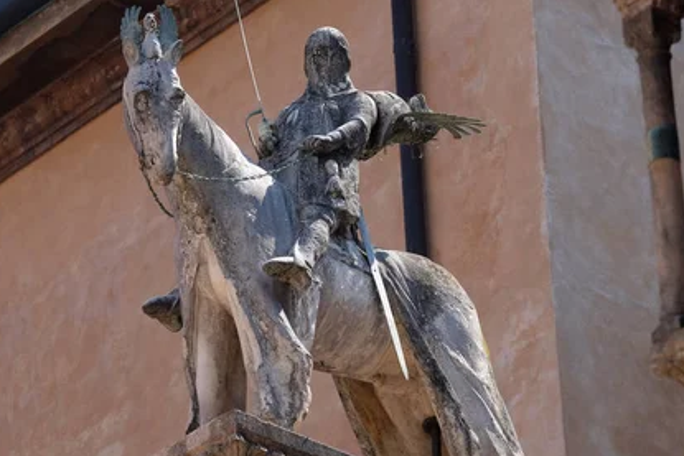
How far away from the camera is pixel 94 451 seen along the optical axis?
67.2ft

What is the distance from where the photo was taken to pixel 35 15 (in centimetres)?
2153

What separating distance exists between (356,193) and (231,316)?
869 mm

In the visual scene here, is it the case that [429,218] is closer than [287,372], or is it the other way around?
[287,372]

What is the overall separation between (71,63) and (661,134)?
7.50m

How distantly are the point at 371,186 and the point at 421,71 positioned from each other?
668 mm

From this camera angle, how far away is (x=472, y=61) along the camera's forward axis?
18.8m

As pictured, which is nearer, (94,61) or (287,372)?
(287,372)

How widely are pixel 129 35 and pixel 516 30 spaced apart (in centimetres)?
430

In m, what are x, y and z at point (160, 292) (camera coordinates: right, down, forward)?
(-1.03, 0.37, 20.42)

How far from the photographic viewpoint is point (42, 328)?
21.4m

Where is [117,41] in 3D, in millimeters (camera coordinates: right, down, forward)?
(-1334, -1109, 21391)

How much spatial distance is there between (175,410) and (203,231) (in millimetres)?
5400

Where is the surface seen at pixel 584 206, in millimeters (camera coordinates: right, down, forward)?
(1211, -107, 17970)

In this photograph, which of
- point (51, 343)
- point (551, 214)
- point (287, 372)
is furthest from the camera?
point (51, 343)

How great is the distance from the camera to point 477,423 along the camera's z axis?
14905 mm

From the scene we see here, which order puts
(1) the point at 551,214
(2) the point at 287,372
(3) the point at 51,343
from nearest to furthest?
(2) the point at 287,372, (1) the point at 551,214, (3) the point at 51,343

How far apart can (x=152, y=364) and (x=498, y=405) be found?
18.0 ft

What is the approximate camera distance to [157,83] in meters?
14.5

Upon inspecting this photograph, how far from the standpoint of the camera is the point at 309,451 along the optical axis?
13834 mm

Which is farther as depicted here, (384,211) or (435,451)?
(384,211)

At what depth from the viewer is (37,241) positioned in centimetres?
2181

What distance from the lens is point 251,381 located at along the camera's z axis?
47.8 ft
